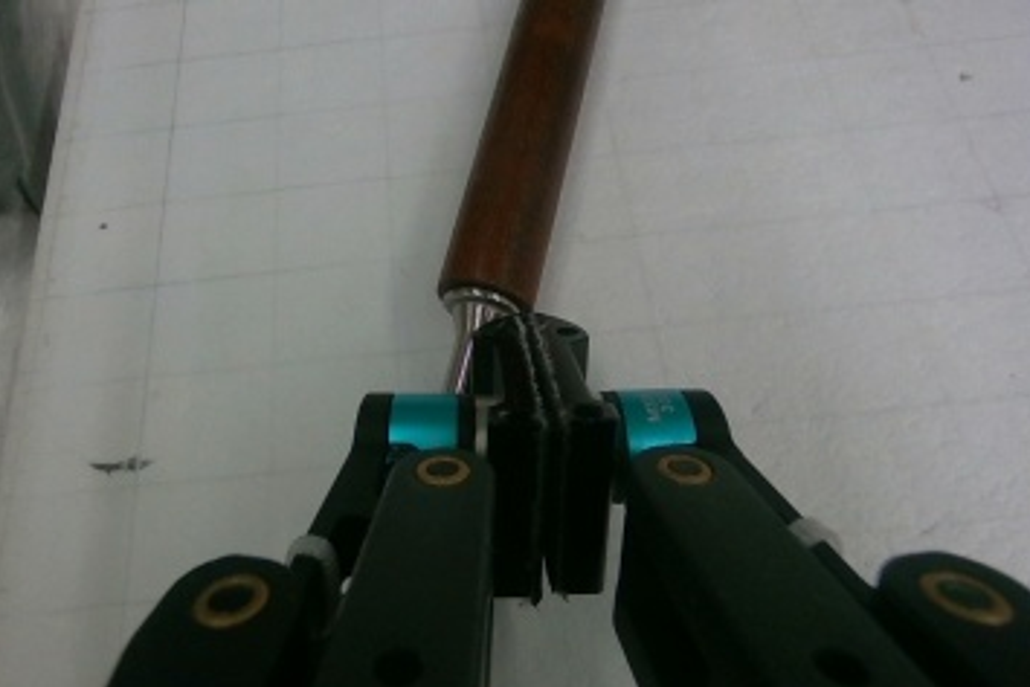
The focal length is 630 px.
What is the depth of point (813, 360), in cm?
11.2
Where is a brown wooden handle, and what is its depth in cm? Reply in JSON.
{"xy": [503, 227], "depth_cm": 10.2}
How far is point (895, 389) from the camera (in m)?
0.110
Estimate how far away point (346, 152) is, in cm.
13.5
